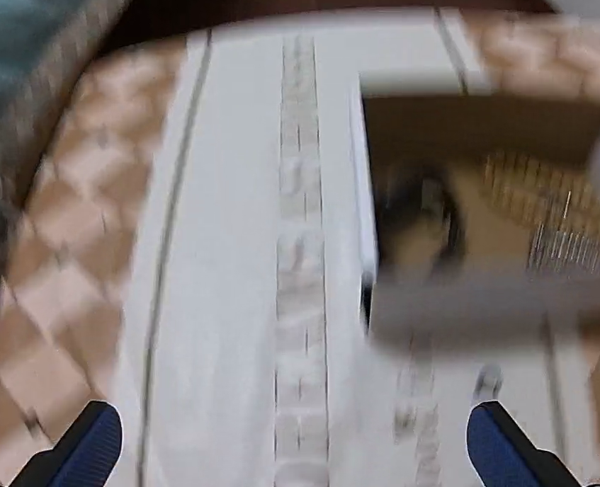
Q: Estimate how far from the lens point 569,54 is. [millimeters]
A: Approximately 343 mm
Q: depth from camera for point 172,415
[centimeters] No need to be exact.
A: Approximately 22 cm
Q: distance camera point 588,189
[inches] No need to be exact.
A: Approximately 10 in
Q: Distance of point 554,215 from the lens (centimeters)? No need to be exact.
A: Approximately 25 cm
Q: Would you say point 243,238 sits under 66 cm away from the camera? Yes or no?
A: Yes
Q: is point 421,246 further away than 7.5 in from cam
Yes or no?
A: Yes
